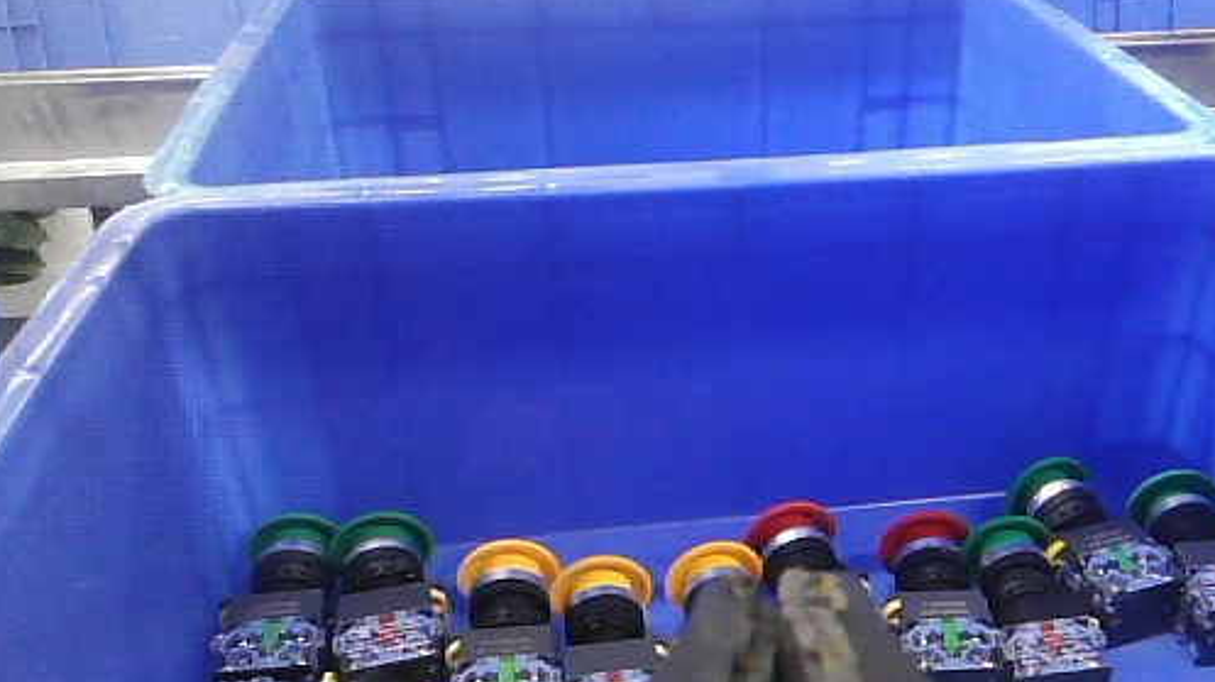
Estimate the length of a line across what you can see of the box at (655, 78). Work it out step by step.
Physical span ≈ 41.1 cm
Endpoints: (199, 92), (1137, 64)
Span in pixels = √((1137 − 199)² + (92 − 64)²) = 938 px
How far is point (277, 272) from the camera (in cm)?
42.0
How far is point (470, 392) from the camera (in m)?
0.457
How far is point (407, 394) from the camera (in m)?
0.453
